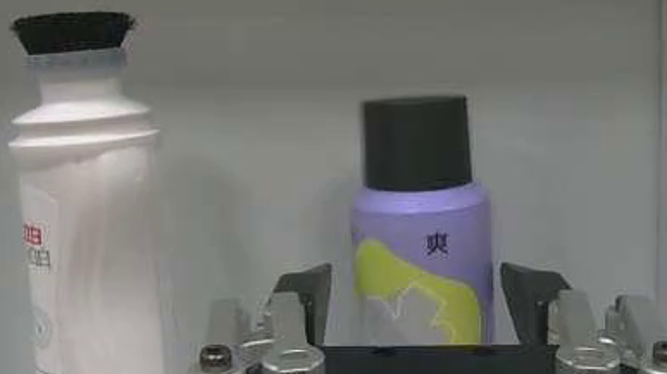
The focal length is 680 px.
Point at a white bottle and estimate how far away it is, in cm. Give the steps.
Pixel: (83, 147)
Opposite edges: (30, 277), (157, 272)
Span in the image = √((157 − 30)² + (277 − 272)²) = 127 px
Physical span ≈ 3.5 cm
Distance from the camera = focal length × physical span / span in the image = 680 × 3.5 / 127 = 18.7 cm
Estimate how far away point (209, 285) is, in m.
0.265
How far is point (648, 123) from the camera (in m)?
0.267
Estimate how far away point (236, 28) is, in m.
0.263
